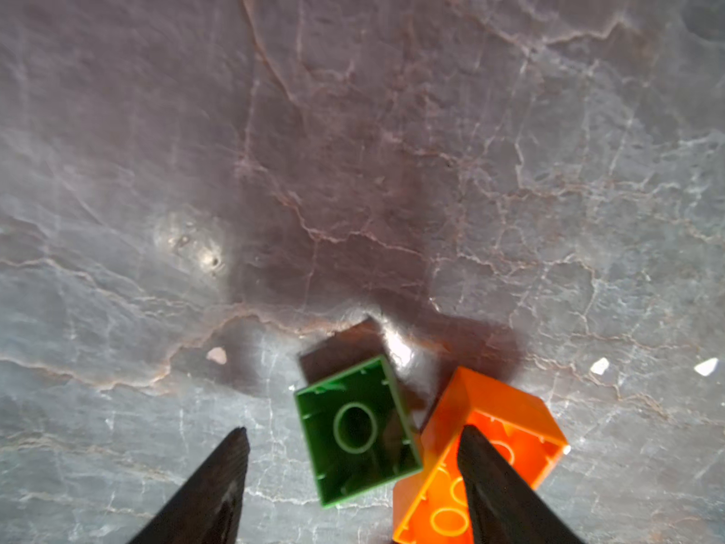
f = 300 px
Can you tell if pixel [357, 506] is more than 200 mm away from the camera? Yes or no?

No

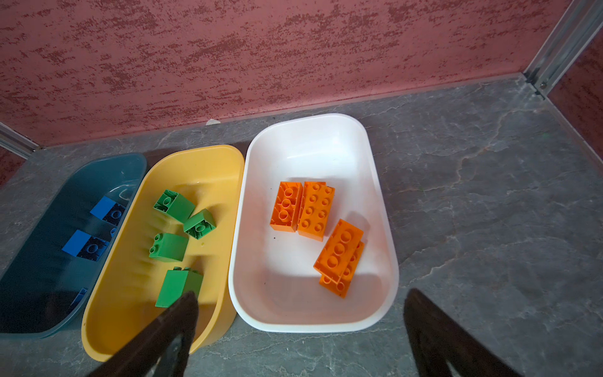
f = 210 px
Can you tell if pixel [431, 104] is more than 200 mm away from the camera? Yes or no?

Yes

